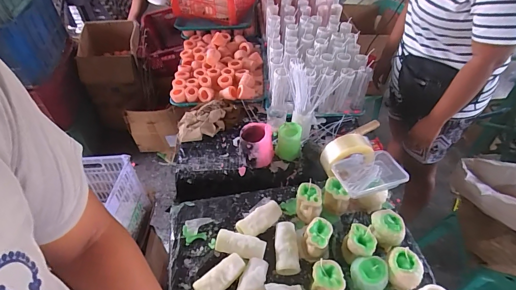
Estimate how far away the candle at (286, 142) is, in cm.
92.2
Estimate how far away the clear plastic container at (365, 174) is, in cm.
78.0
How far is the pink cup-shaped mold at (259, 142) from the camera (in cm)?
90.2
